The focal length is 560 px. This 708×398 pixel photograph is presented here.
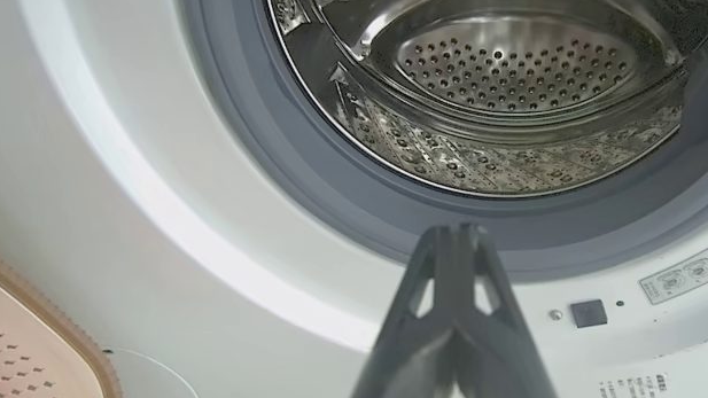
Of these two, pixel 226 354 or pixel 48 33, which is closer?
pixel 48 33

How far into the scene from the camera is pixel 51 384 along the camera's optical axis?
1.486 feet

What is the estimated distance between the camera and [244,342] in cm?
45.4

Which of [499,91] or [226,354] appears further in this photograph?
[499,91]

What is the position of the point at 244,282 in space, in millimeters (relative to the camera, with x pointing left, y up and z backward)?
(76, -60, -422)

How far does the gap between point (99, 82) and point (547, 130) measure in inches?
20.97

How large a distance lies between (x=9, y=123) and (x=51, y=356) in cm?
16.7

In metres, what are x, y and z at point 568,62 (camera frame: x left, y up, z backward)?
(-0.265, 0.172, -0.671)

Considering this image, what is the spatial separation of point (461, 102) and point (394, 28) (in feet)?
0.418

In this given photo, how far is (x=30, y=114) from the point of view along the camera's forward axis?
379mm

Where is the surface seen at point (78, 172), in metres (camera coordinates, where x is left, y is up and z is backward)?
(0.173, 0.017, -0.396)

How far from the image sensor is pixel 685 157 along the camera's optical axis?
31.7cm

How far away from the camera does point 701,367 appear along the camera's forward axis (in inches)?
13.75

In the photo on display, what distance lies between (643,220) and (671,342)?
0.326ft

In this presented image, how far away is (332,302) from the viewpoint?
1.405 ft

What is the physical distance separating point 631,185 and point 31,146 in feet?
1.266

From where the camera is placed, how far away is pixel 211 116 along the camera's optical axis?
0.369 m

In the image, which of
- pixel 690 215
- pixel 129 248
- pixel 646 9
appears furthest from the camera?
pixel 646 9

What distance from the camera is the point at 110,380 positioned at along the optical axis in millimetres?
445

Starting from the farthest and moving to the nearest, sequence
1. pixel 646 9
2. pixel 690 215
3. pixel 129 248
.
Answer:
pixel 646 9
pixel 129 248
pixel 690 215

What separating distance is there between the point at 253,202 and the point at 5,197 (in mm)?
172

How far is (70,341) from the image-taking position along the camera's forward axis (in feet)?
1.428

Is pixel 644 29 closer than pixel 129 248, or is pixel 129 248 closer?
pixel 129 248
